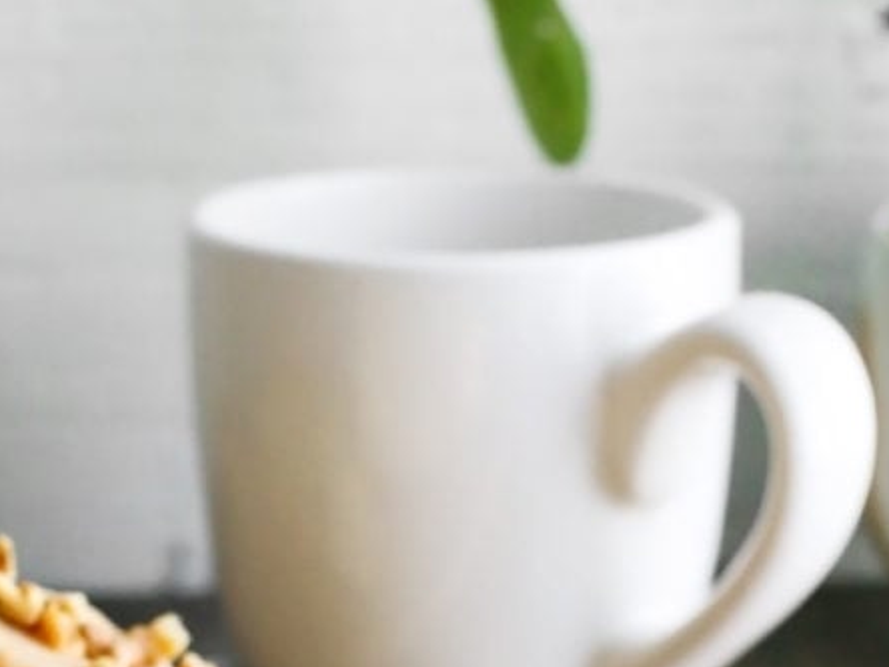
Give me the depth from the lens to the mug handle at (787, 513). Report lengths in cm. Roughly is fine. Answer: 67 centimeters
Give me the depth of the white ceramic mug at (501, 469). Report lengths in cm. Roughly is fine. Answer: 68 centimeters
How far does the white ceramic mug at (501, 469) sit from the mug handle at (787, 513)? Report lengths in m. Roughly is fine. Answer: 0.05 meters
